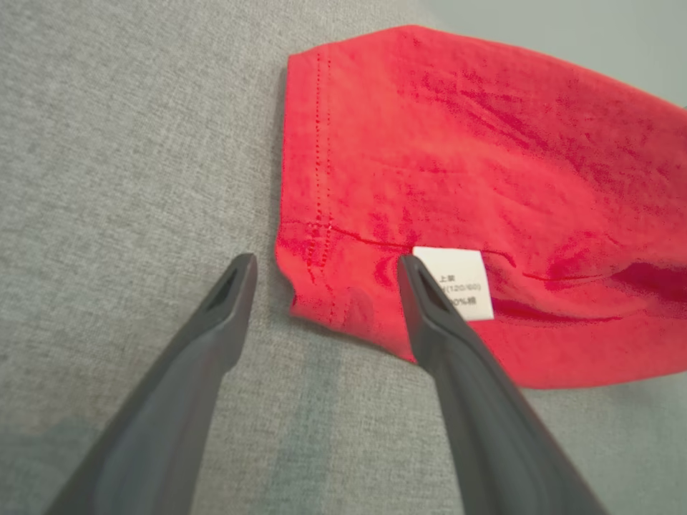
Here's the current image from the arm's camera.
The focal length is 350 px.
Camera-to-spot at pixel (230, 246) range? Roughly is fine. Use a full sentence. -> The camera is separated from the spot at pixel (230, 246) by 11 cm.
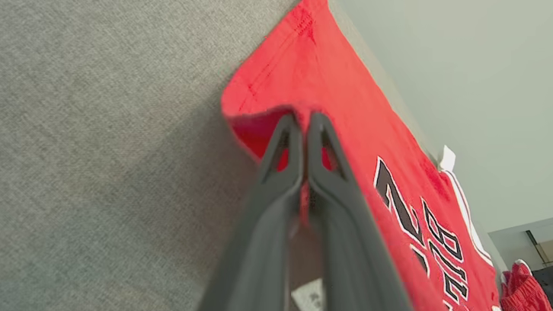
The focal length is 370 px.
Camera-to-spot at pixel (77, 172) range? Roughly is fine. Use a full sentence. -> The camera is separated from the spot at pixel (77, 172) by 15 cm.
